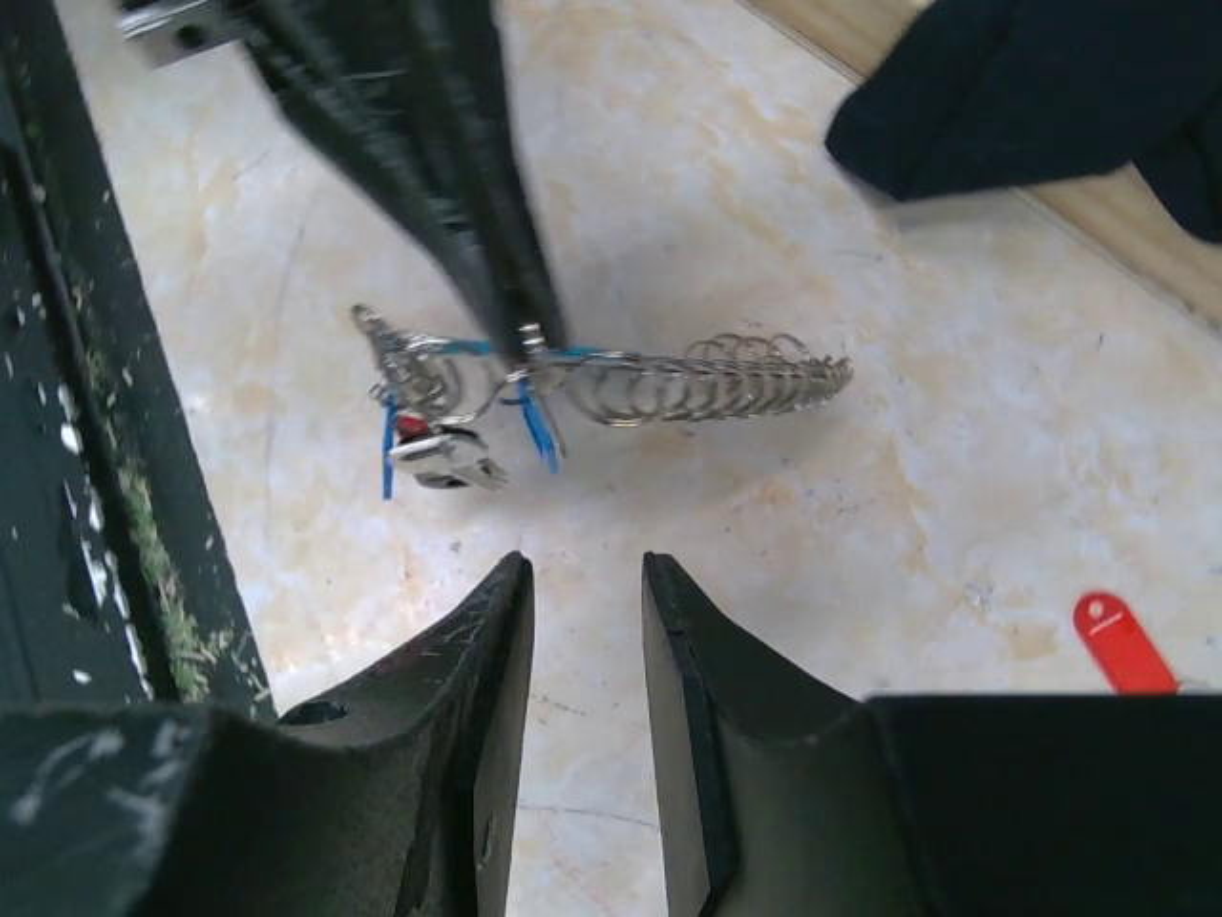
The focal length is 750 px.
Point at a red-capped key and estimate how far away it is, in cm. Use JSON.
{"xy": [1114, 635], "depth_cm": 28.2}
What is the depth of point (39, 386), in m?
0.30
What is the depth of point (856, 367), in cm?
30.4
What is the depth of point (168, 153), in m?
0.33
